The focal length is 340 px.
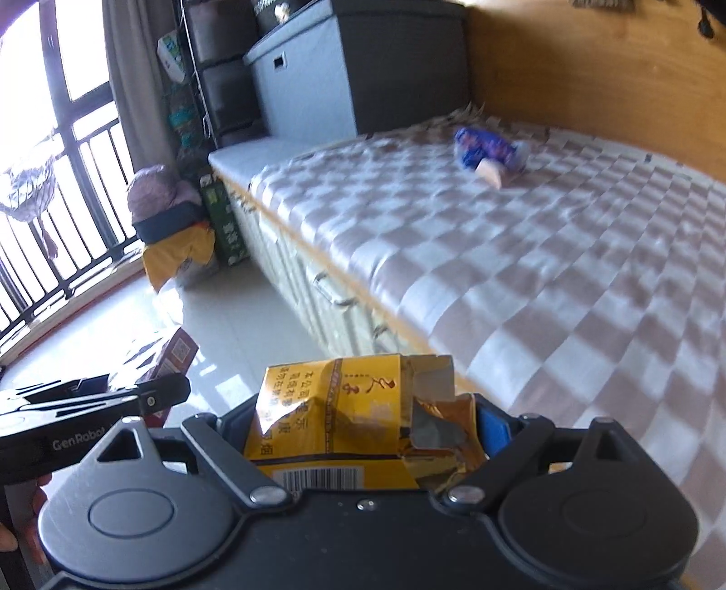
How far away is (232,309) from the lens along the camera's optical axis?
1228mm

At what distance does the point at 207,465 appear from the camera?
2.52 inches

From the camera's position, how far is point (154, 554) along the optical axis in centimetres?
3.4

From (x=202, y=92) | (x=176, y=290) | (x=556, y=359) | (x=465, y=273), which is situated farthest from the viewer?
(x=176, y=290)

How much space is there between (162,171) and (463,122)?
4.089ft

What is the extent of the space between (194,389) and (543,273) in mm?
1029

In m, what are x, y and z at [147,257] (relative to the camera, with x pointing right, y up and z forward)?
(-0.949, 0.243, 1.192)

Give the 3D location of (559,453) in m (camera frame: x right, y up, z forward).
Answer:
(0.052, -0.038, 0.077)

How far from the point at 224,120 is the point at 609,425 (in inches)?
55.63

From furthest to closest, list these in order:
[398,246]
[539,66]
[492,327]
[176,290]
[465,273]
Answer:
1. [176,290]
2. [539,66]
3. [398,246]
4. [465,273]
5. [492,327]

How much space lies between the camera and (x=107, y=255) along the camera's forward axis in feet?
5.119

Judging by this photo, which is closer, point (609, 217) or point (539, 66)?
point (609, 217)

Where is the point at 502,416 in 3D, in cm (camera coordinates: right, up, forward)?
(4.3, -3.3, 10.2)

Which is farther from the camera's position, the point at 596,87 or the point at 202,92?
the point at 202,92

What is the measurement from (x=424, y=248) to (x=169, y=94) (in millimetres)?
1763

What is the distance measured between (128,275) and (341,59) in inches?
70.24

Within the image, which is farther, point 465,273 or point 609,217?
point 609,217

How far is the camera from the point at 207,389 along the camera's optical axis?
946 mm

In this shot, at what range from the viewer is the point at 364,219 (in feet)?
1.185

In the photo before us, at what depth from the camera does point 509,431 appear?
0.094m

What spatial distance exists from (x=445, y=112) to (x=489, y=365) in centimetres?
72.7

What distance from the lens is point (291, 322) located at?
1.110 m

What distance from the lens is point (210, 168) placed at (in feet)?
4.434
